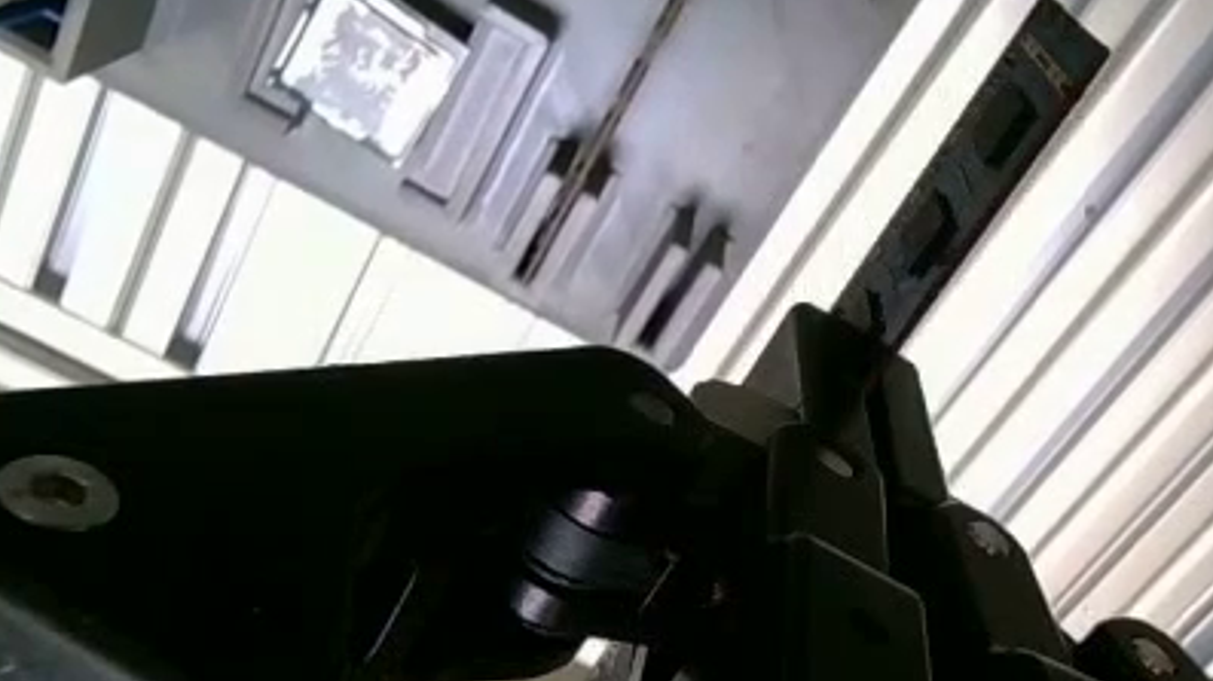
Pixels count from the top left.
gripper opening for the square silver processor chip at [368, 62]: 4cm
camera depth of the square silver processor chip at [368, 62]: 29cm
